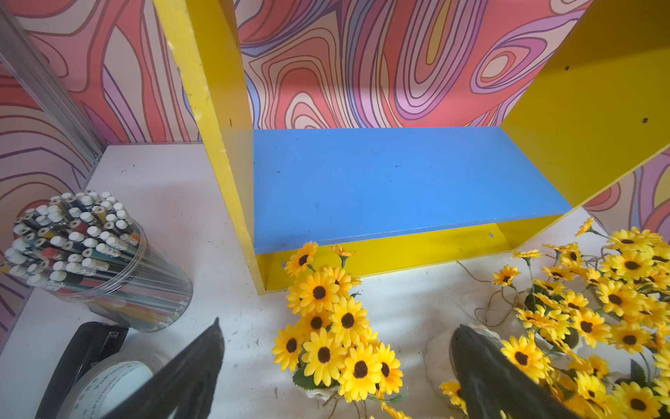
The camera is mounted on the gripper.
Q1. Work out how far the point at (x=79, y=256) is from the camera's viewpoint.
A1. About 7.6 inches

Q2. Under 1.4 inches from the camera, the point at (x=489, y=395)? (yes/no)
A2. No

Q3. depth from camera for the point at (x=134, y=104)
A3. About 18.7 inches

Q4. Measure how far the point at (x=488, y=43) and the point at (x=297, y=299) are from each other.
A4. About 26.9 inches

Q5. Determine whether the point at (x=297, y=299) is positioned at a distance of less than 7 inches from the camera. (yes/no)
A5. No

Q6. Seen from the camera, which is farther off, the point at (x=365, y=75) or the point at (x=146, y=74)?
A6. The point at (x=365, y=75)

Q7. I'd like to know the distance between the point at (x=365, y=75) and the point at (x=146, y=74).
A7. About 17.5 inches

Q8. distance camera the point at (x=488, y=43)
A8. About 21.9 inches

